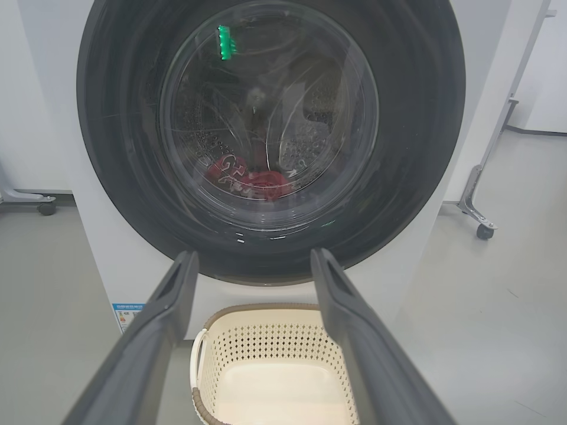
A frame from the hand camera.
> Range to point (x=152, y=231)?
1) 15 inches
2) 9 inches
1
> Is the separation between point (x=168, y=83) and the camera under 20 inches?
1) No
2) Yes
2
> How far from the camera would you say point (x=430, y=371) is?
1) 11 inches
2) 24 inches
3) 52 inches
2
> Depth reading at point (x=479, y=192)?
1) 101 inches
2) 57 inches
2
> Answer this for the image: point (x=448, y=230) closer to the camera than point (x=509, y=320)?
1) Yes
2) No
2
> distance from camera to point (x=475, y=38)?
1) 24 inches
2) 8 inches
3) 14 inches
3
